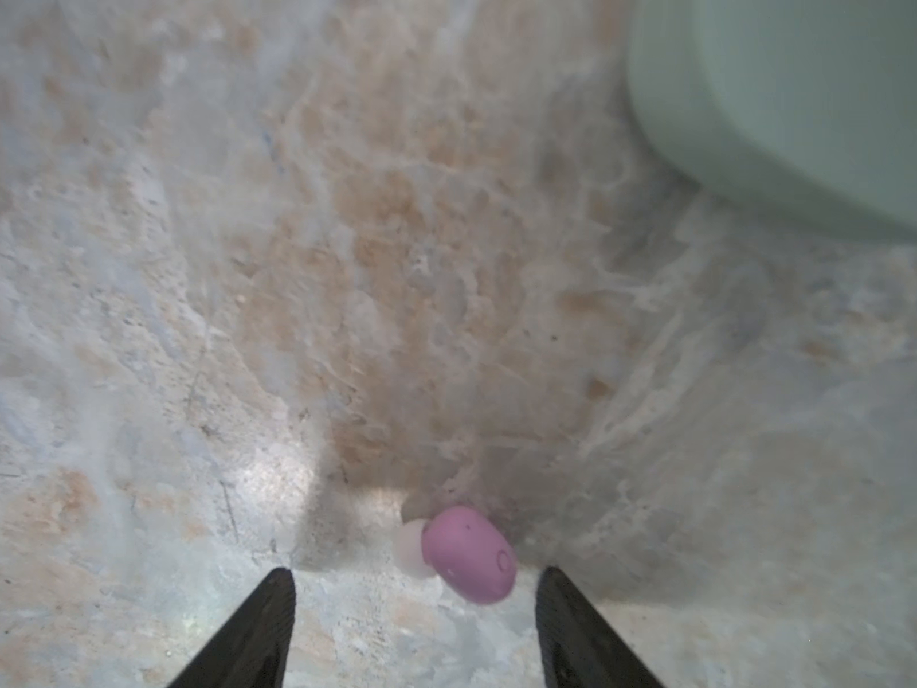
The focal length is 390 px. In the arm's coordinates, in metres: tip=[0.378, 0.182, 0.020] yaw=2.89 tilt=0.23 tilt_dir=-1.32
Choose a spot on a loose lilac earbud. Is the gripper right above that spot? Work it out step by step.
Loose lilac earbud: at (469, 554)
Where the gripper would land: (414, 574)
Offset right in the picture ~ 0.013 m
Offset up in the picture ~ 0.016 m
Picture right, in the arm's axes = (cos(yaw), sin(yaw)) = (cos(2.89), sin(2.89)) = (-0.969, 0.249)
Picture up, in the arm's axes = (-sin(yaw), cos(yaw)) = (-0.249, -0.969)
Move = offset right * picture right + offset up * picture up = 0.013 * (-0.969, 0.249) + 0.016 * (-0.249, -0.969) = (-0.017, -0.012) m
Goal = tip + move = (0.378, 0.182) + (-0.017, -0.012) = (0.361, 0.170) m
Distance to move = sqrt((-0.017)**2 + (-0.012)**2) = 0.021 m
Lined up (within 0.02 m)? 0.021 >= 0.02, so no
